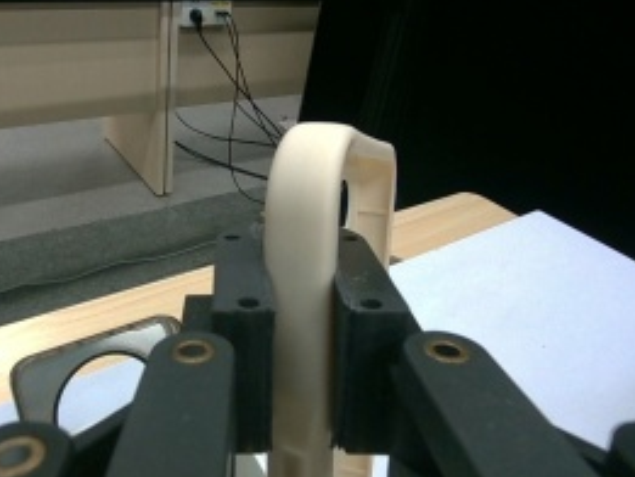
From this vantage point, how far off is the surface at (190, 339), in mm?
73 mm.
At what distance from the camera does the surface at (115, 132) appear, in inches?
79.0 in.
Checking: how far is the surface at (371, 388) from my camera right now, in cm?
8.3 cm.
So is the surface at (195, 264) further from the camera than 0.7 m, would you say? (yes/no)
Yes.
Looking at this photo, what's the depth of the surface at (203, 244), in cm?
164.6 cm.
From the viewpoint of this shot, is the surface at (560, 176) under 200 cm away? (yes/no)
Yes.
